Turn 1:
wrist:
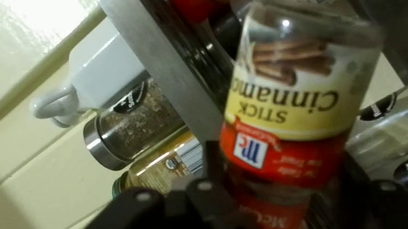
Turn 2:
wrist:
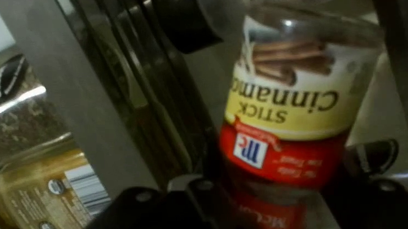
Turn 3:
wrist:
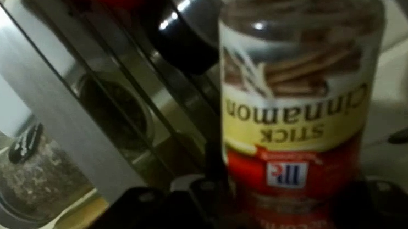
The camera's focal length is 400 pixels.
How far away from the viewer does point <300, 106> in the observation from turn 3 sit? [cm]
It's 11.0 cm away.

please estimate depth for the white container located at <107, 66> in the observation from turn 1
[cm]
29.8 cm, roughly.

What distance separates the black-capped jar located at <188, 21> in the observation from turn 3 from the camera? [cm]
Approximately 15.8 cm.

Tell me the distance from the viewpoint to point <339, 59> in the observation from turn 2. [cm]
The camera is 11.6 cm from point <339, 59> in the observation from turn 2.

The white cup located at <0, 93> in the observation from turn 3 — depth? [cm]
Its depth is about 20.3 cm.

